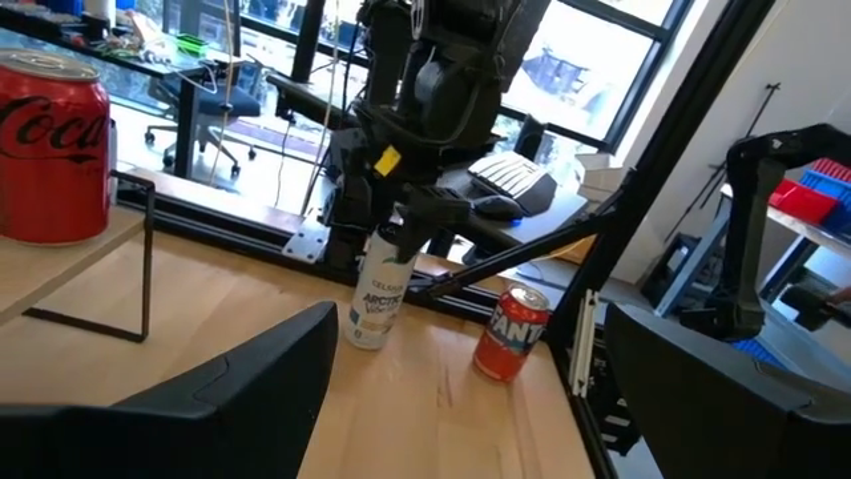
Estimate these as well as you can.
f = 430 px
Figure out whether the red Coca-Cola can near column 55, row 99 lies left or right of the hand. left
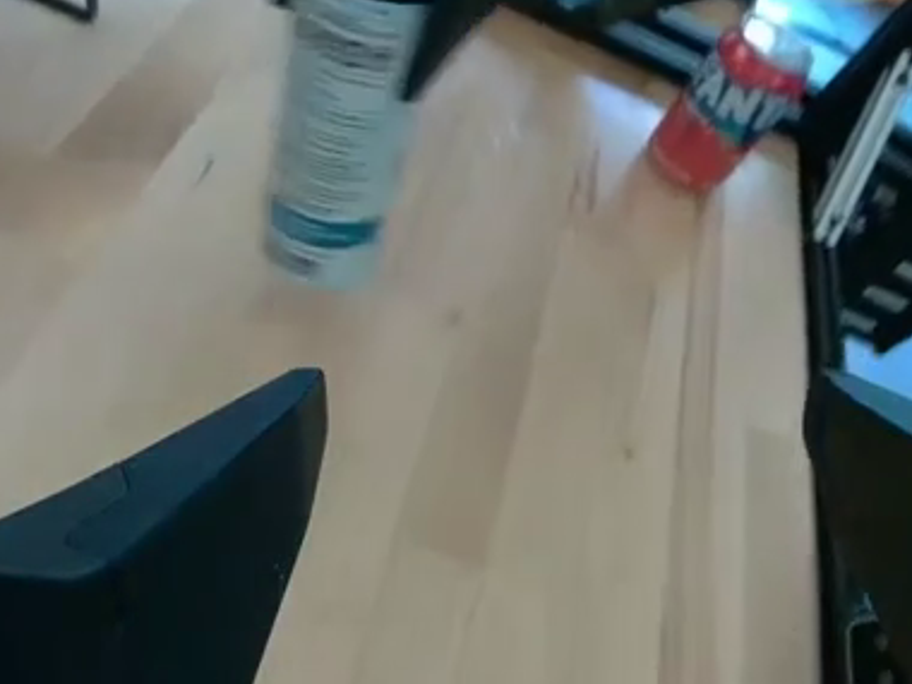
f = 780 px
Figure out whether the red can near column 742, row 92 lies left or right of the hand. right
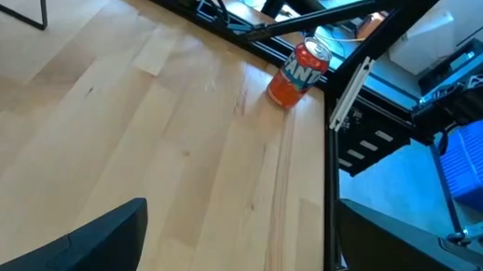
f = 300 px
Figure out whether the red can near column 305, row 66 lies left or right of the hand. right
